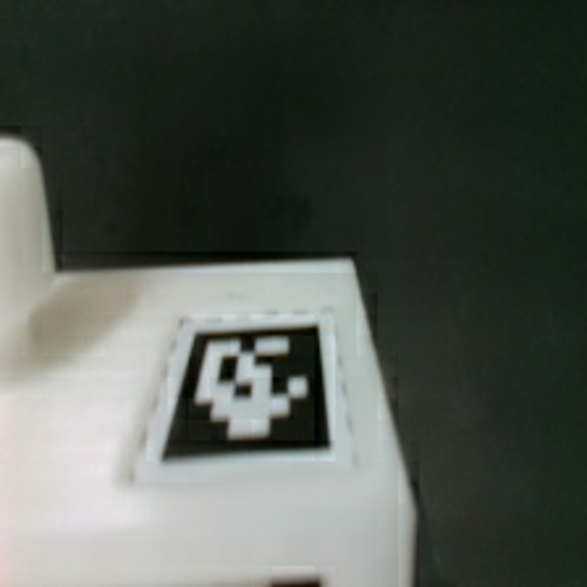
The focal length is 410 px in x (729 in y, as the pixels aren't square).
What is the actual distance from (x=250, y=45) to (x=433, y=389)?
0.293 ft

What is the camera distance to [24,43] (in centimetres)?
11.9

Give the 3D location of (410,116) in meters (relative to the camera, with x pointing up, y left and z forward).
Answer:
(0.029, -0.034, 0.126)

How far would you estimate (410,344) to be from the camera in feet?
0.47

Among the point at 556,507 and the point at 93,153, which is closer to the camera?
the point at 93,153

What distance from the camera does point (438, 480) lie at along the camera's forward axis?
0.503 feet

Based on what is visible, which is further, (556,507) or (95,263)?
(556,507)

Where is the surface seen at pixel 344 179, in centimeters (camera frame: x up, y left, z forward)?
(1.9, -1.5, 12.9)

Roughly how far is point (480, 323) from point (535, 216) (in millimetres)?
25

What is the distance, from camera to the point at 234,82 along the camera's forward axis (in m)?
0.12

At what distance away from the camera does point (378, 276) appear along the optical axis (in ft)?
0.45

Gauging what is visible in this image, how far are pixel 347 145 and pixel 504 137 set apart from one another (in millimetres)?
48

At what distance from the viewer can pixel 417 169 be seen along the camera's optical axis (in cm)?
12.9

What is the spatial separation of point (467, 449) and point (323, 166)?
80 mm

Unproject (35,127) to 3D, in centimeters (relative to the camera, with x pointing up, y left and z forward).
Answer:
(2.7, 7.8, 12.4)

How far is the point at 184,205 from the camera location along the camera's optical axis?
130 mm

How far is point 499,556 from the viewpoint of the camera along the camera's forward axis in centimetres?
16.2

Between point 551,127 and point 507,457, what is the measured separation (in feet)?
0.22

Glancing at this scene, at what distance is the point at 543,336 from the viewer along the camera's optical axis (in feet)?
0.47

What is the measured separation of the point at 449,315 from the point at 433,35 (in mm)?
52

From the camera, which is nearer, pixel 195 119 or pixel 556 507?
pixel 195 119
